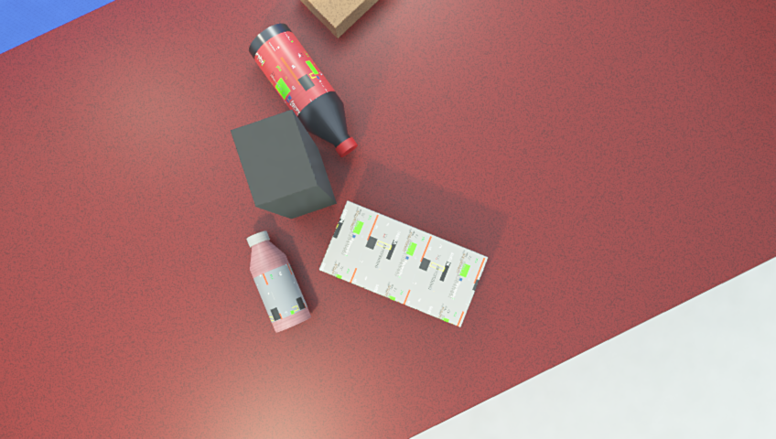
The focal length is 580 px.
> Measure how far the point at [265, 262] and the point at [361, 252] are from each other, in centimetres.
13.8
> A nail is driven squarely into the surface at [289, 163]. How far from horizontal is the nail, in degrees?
90
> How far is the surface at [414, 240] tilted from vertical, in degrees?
90
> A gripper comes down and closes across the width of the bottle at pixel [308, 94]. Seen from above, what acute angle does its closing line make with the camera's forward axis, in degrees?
54
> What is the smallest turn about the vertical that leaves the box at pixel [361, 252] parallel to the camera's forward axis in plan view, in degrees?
70
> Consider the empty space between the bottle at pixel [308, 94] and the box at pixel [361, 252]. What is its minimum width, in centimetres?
6.8
